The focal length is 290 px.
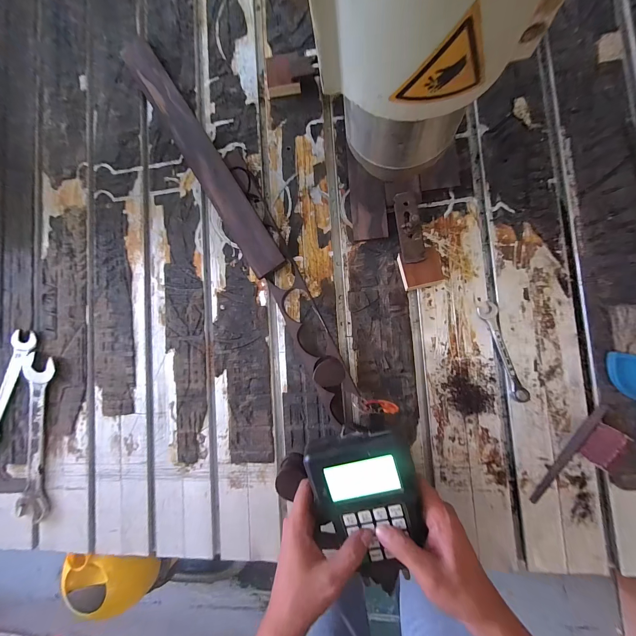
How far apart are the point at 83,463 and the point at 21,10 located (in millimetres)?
810

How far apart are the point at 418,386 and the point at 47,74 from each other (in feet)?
2.683

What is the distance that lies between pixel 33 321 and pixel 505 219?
74.2cm

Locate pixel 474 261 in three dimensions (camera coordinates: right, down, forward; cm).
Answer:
(21.0, -7.6, 39.2)

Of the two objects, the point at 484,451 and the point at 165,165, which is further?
the point at 165,165

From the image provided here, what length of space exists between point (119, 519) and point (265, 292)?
409mm

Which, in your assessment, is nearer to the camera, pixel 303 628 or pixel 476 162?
pixel 303 628

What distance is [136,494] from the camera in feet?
1.437

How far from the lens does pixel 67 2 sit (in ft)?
1.718

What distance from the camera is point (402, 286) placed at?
0.401 m

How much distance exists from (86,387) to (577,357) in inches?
27.72

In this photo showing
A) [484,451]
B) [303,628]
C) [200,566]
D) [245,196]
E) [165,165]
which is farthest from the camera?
[200,566]

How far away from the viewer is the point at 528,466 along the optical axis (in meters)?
0.366

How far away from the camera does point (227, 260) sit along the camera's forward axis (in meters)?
0.444

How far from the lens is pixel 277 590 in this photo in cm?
29.2

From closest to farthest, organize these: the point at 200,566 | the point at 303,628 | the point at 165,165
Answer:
the point at 303,628
the point at 165,165
the point at 200,566

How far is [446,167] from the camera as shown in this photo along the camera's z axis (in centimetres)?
38.9

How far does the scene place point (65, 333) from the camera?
47.1 cm

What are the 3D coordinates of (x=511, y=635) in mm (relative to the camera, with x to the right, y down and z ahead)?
(170, 279, 256)

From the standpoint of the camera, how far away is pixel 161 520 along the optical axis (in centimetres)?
43.3

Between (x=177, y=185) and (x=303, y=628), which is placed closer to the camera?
(x=303, y=628)

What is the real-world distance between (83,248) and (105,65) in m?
0.314

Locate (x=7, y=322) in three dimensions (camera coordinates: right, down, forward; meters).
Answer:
(-0.525, 0.007, 0.492)
